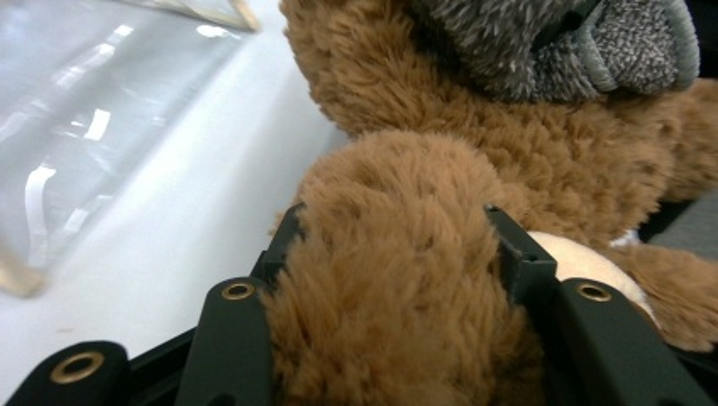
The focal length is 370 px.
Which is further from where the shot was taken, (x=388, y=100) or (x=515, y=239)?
(x=388, y=100)

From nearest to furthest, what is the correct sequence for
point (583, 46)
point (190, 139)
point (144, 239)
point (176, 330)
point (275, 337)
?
point (275, 337)
point (583, 46)
point (176, 330)
point (144, 239)
point (190, 139)

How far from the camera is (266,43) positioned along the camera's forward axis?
299 mm

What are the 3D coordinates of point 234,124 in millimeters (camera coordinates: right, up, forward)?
(-85, 54, 249)

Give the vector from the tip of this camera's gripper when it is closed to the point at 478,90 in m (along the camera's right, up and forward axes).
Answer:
(0.031, 0.046, 0.011)

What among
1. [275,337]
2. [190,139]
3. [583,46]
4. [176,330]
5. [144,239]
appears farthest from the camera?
[190,139]

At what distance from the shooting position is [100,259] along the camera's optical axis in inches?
7.51

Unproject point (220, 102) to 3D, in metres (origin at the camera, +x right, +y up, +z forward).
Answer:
(-0.098, 0.071, 0.259)

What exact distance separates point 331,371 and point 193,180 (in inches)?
7.57

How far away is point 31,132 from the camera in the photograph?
230mm

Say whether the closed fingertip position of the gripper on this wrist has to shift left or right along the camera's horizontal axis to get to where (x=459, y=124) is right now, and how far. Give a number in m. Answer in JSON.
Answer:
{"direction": "right", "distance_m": 0.024}

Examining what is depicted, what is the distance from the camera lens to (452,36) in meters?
0.118

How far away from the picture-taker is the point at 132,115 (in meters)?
0.245

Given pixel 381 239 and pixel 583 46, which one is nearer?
pixel 381 239

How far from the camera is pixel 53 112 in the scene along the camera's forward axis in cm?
24.1

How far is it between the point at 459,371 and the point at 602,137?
0.102 m

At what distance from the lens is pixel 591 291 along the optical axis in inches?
2.77

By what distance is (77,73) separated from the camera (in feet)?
0.859

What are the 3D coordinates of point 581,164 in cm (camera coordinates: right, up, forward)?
(7.5, 1.3, 12.3)

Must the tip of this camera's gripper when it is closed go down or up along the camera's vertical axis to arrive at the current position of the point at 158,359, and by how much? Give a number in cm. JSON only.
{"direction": "down", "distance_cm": 2.0}

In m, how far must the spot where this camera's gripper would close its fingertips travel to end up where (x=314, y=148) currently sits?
0.143

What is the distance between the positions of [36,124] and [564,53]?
298 mm

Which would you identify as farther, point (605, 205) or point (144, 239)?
point (144, 239)

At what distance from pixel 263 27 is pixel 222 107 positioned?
0.321 feet

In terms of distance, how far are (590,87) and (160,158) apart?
9.03 inches

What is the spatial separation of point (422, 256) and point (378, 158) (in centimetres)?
3.0

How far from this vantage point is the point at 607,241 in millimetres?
133
